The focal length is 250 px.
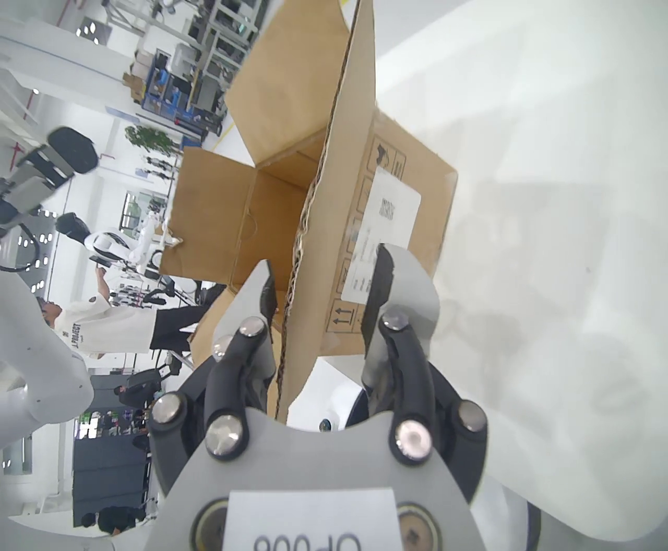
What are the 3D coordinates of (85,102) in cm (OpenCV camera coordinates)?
(-524.5, -359.9, 503.3)

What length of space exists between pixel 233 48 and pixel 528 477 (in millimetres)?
6125

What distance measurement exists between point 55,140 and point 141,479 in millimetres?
6964

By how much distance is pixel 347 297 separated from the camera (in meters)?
0.234

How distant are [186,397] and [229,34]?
19.476ft

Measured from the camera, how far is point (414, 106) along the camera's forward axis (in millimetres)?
379

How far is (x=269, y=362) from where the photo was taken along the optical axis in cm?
8.9

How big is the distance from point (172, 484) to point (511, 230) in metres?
0.313

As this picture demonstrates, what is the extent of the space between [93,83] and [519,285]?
26.181 feet

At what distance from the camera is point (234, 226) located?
18.85 inches

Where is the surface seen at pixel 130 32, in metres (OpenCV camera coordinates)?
(-3.760, -4.565, 4.377)

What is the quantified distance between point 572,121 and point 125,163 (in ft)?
26.983

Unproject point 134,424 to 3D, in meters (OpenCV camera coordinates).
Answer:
(-3.890, 3.257, 4.867)

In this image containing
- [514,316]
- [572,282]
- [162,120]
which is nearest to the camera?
[572,282]

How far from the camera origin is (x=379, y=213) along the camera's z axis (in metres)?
0.229

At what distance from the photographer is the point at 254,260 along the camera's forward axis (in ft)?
1.631

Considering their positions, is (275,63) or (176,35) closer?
(275,63)

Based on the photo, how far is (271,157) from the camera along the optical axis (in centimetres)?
41.0

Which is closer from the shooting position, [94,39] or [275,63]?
[275,63]

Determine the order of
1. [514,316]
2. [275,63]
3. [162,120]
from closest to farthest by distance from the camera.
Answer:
[514,316], [275,63], [162,120]

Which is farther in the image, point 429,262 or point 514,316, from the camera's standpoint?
point 429,262

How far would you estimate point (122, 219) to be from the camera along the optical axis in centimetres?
620.9

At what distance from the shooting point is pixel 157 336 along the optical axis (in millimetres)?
2051
